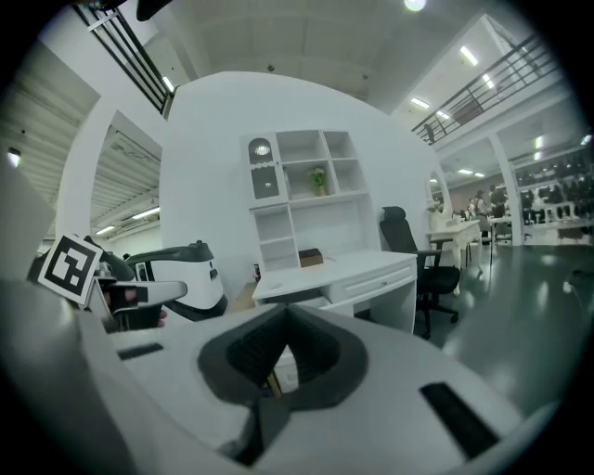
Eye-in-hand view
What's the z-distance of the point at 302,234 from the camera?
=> 125 cm.
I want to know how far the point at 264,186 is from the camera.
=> 97 cm.
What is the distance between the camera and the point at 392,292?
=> 95 cm.
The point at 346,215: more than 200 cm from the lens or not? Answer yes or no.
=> No.
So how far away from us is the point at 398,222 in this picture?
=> 130 cm.
